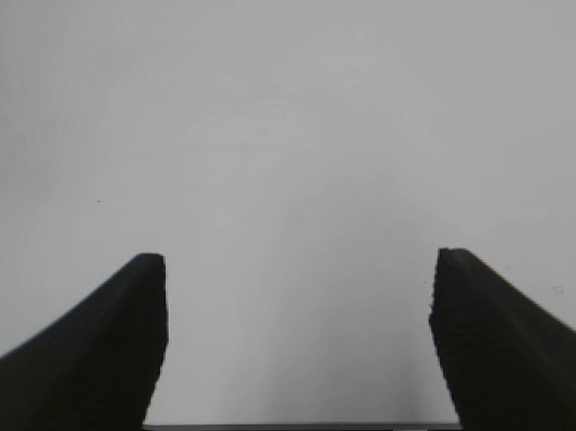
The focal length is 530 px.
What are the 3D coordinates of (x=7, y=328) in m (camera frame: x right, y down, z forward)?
(-0.184, 0.073, 0.366)

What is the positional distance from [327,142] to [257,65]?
112mm

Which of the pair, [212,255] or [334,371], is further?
[212,255]

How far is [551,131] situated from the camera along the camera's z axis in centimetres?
44.7

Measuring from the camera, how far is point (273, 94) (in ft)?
1.56

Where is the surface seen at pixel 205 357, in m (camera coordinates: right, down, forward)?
(-0.053, 0.090, 0.352)

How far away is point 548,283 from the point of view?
37.4 cm

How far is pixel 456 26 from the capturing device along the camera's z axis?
0.52 meters

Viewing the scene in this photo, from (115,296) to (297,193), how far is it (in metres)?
0.32

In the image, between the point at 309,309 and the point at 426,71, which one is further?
the point at 426,71

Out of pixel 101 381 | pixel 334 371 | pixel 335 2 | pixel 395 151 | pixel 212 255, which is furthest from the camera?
pixel 335 2

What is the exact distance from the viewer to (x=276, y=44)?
1.677ft

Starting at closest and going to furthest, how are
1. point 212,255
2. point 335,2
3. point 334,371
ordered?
point 334,371 < point 212,255 < point 335,2

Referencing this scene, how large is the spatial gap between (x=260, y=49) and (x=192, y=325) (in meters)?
0.28

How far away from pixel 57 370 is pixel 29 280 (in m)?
0.34

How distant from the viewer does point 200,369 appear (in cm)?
34.9

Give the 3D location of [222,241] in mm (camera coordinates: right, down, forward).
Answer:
(-48, 19, 397)

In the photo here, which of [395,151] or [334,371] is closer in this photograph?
[334,371]

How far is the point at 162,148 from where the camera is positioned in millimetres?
444

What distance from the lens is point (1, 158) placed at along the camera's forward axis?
44.1 centimetres

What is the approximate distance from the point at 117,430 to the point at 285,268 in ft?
0.95

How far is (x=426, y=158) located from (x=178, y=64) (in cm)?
24.5

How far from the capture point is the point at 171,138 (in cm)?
44.9
